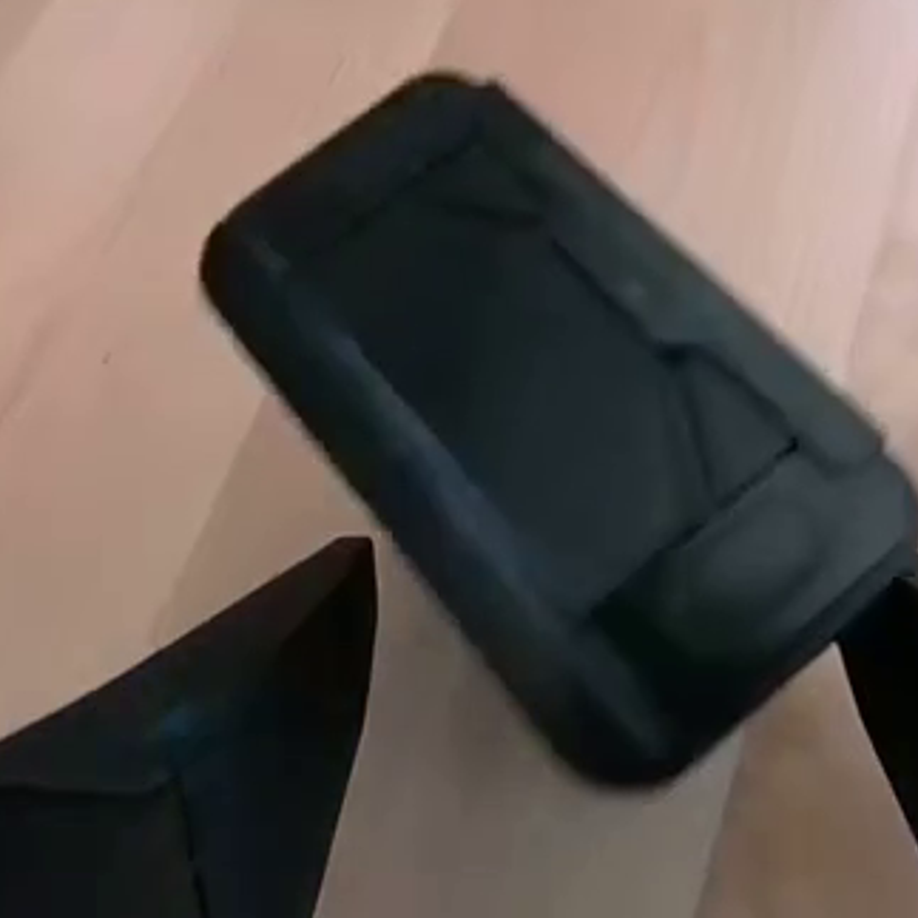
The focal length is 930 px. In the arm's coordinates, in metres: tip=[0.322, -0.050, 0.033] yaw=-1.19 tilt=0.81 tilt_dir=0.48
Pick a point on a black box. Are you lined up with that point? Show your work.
Black box: pixel (564, 532)
Going straight down, the gripper lands at: (590, 584)
Offset right in the picture ≈ -0.002 m
Offset up in the picture ≈ -0.008 m, ignoring height (the point only appears above the landing spot because of the viewpoint)
Picture right, in the arm's axes = (cos(yaw), sin(yaw)) = (cos(-1.19), sin(-1.19)) = (0.372, -0.928)
Picture up, in the arm's axes = (-sin(yaw), cos(yaw)) = (0.928, 0.372)
Move = offset right × picture right + offset up × picture up = -0.002 × (0.372, -0.928) + (-0.008) × (0.928, 0.372) = (-0.008, -0.001) m
New position = tip + move = (0.322, -0.050) + (-0.008, -0.001) = (0.314, -0.051) m
Length of the move = √((-0.008)² + (-0.001)²) = 0.008 m
Lined up (within 0.02 m)? 0.008 < 0.02, so yes
